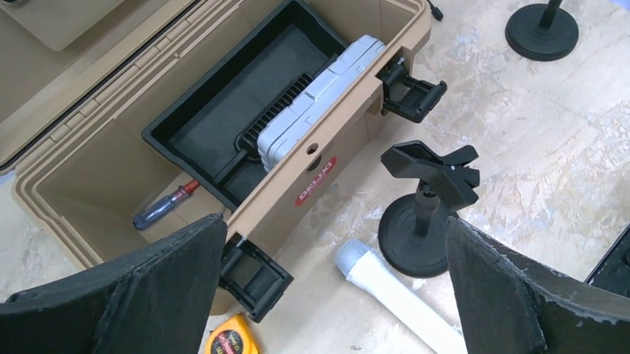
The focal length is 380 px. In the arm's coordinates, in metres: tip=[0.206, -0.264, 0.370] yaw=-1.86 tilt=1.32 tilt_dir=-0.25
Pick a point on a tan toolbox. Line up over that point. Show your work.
Tan toolbox: pixel (78, 82)
Spot straight below the gripper: (386, 312)
Error right in the image ≈ -0.320 m
Error up in the image ≈ 0.221 m
Image right, in the arm's axes = (cos(yaw), sin(yaw)) = (cos(-1.86), sin(-1.86)) = (-0.285, -0.958)
Image up, in the arm's axes = (-sin(yaw), cos(yaw)) = (0.958, -0.285)
Move = error right × image right + error up × image up = -0.320 × (-0.285, -0.958) + 0.221 × (0.958, -0.285) = (0.303, 0.244) m
New position = tip + move = (0.206, -0.264) + (0.303, 0.244) = (0.509, -0.020) m
Distance to move = √(0.303² + 0.244²) = 0.389 m
Lined up already (within 0.02 m)? 0.389 ≥ 0.02, so no
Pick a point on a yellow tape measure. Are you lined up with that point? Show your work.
Yellow tape measure: pixel (232, 350)
Spot straight below the gripper: (386, 312)
Error right in the image ≈ -0.181 m
Error up in the image ≈ -0.041 m
Image right, in the arm's axes = (cos(yaw), sin(yaw)) = (cos(-1.86), sin(-1.86)) = (-0.285, -0.958)
Image up, in the arm's axes = (-sin(yaw), cos(yaw)) = (0.958, -0.285)
Move = error right × image right + error up × image up = -0.181 × (-0.285, -0.958) + (-0.041) × (0.958, -0.285) = (0.012, 0.185) m
New position = tip + move = (0.206, -0.264) + (0.012, 0.185) = (0.218, -0.079) m
Distance to move = √(0.012² + 0.185²) = 0.185 m
Lined up (within 0.02 m)? 0.185 ≥ 0.02, so no
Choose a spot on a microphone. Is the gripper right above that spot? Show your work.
Microphone: pixel (360, 264)
Spot straight below the gripper: (386, 312)
Error right in the image ≈ -0.026 m
Error up in the image ≈ 0.050 m
Image right, in the arm's axes = (cos(yaw), sin(yaw)) = (cos(-1.86), sin(-1.86)) = (-0.285, -0.958)
Image up, in the arm's axes = (-sin(yaw), cos(yaw)) = (0.958, -0.285)
Move = error right × image right + error up × image up = -0.026 × (-0.285, -0.958) + 0.050 × (0.958, -0.285) = (0.055, 0.011) m
New position = tip + move = (0.206, -0.264) + (0.055, 0.011) = (0.261, -0.253) m
Distance to move = √(0.055² + 0.011²) = 0.056 m
Lined up (within 0.02 m)? 0.056 ≥ 0.02, so no
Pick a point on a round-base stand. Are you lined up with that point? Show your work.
Round-base stand: pixel (415, 254)
Spot straight below the gripper: (386, 312)
Error right in the image ≈ 0.039 m
Error up in the image ≈ 0.067 m
Image right, in the arm's axes = (cos(yaw), sin(yaw)) = (cos(-1.86), sin(-1.86)) = (-0.285, -0.958)
Image up, in the arm's axes = (-sin(yaw), cos(yaw)) = (0.958, -0.285)
Move = error right × image right + error up × image up = 0.039 × (-0.285, -0.958) + 0.067 × (0.958, -0.285) = (0.053, -0.056) m
New position = tip + move = (0.206, -0.264) + (0.053, -0.056) = (0.259, -0.320) m
Distance to move = √(0.053² + (-0.056)²) = 0.077 m
Lined up (within 0.02 m)? 0.077 ≥ 0.02, so no
